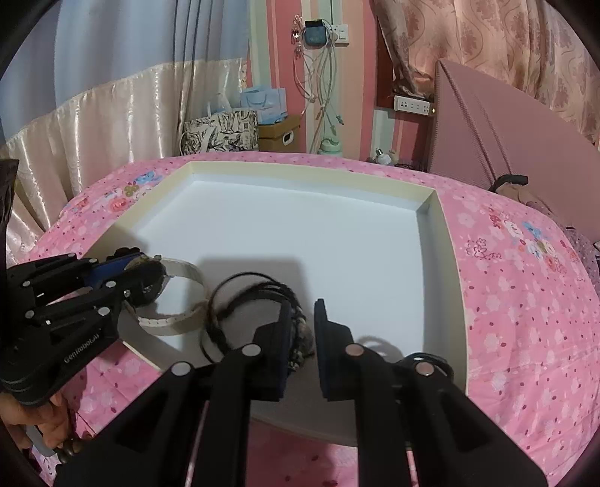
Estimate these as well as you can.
The floral bag at (221, 133) lies at roughly 23.3 inches from the camera.
Looking through the camera, point (275, 59) is about 28.7 inches away.
The distance between the camera and point (483, 309) comes out to 5.5 inches.
Between point (398, 346) and point (342, 383), the one closer to the camera is point (342, 383).
Comparing point (267, 333) with point (390, 200), the object at greater depth is point (390, 200).
The depth of point (198, 240) is 8.7 inches.
